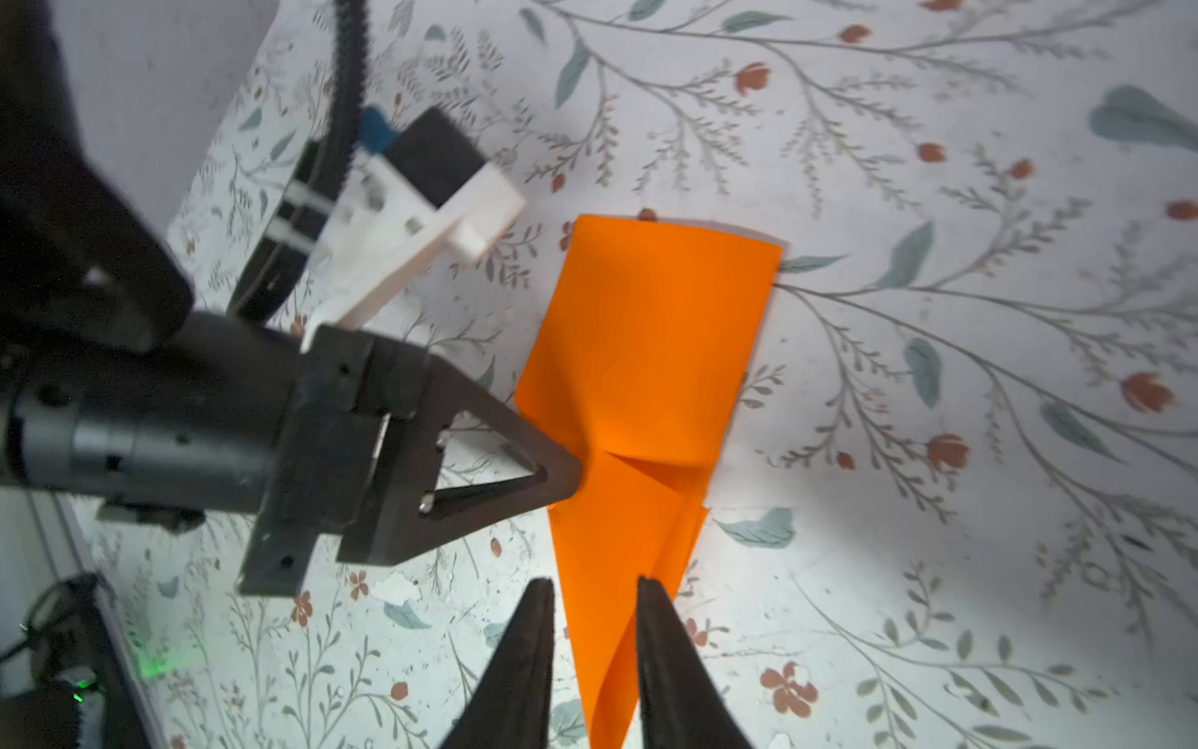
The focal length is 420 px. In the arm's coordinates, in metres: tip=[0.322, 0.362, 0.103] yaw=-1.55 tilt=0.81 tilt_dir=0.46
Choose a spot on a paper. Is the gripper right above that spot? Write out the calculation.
Paper: pixel (647, 363)
Going straight down, the gripper lands at: (674, 547)
Gap right in the image: about -0.008 m
Gap up in the image: about 0.071 m
Image right, in the arm's axes = (cos(yaw), sin(yaw)) = (cos(-1.55), sin(-1.55)) = (0.021, -1.000)
Image up, in the arm's axes = (-sin(yaw), cos(yaw)) = (1.000, 0.021)
Move = gap right * image right + gap up * image up = -0.008 * (0.021, -1.000) + 0.071 * (1.000, 0.021) = (0.071, 0.009) m
New position = tip + move = (0.322, 0.362) + (0.071, 0.009) = (0.393, 0.371) m
Length of the move = sqrt(0.071^2 + 0.009^2) = 0.072 m
Lined up (within 0.02 m)? 0.072 >= 0.02, so no
